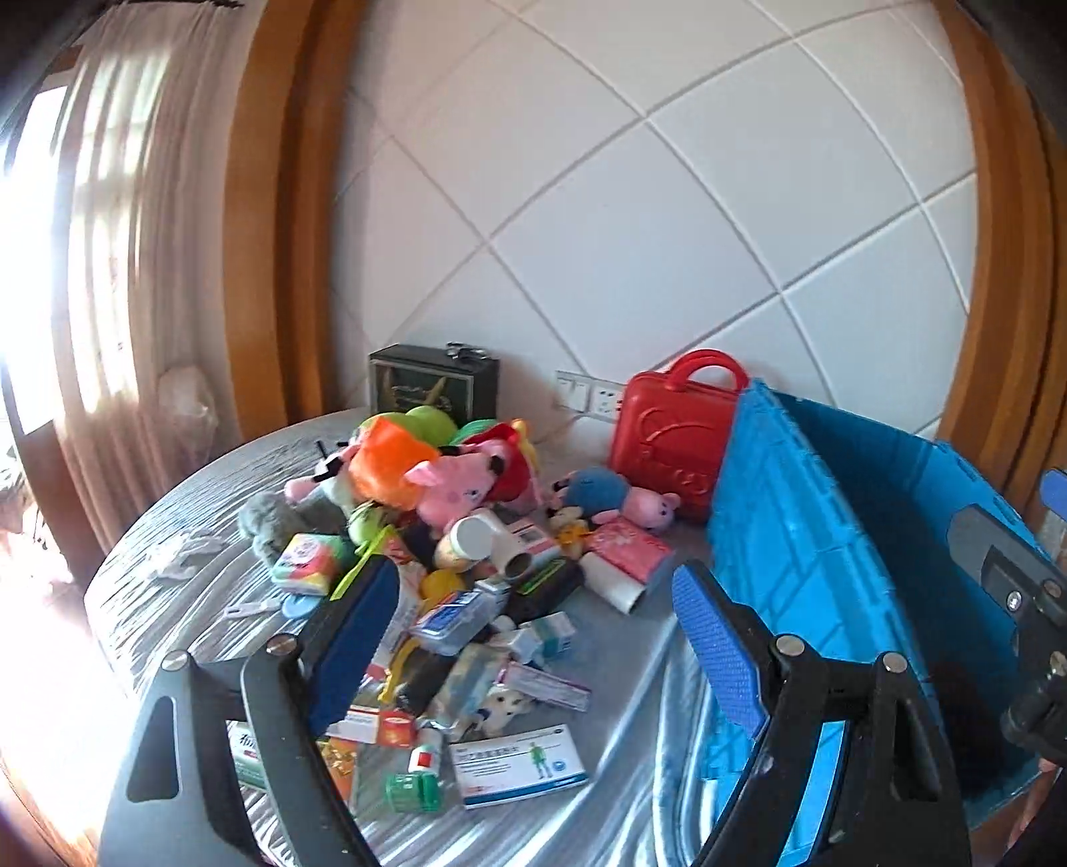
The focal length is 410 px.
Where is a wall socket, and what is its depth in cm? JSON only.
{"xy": [590, 394], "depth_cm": 83.1}
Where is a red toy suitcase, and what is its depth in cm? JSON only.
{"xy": [674, 434], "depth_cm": 63.5}
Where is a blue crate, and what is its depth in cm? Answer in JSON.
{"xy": [834, 533], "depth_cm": 21.2}
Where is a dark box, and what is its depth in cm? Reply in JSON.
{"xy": [434, 383], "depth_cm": 81.9}
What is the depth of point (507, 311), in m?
0.825
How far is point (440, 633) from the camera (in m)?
0.372
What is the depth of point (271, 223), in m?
0.748
